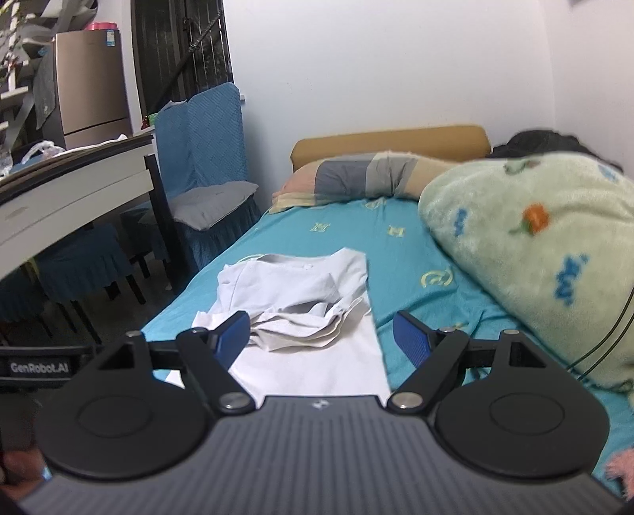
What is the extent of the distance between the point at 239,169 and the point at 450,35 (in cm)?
111.1

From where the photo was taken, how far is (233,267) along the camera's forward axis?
50.8 centimetres

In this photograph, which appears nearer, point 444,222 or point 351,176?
point 444,222

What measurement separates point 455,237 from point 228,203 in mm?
892

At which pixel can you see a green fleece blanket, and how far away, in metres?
(543, 254), 0.296 metres

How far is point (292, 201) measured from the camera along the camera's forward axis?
0.92m

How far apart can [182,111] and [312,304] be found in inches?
57.74

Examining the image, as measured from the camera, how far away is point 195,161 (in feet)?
4.40

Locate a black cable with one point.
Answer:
(606, 337)

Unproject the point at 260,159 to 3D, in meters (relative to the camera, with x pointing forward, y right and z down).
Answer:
(1.444, -0.313, -0.446)

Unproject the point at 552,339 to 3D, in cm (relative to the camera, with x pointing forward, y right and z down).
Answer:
(27.0, 28.9, 11.7)

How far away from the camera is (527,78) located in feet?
2.84

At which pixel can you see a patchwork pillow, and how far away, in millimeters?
(357, 178), 885 millimeters

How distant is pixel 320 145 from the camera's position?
3.934ft

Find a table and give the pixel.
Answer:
(67, 198)

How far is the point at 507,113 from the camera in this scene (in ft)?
3.19

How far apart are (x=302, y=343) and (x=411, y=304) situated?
0.18 m

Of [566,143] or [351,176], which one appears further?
[351,176]

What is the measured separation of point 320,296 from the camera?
1.390 feet

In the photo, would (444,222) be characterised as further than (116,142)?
No

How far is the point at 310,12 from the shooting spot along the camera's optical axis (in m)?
1.04
